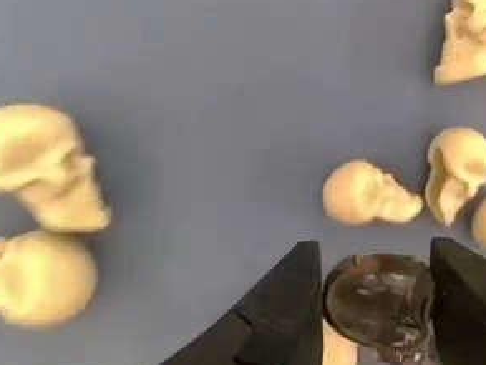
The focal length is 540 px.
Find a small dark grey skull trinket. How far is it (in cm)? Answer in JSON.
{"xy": [377, 284], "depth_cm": 9.6}
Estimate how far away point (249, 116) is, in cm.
13.4
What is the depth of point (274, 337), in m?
0.066
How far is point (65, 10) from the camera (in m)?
0.124
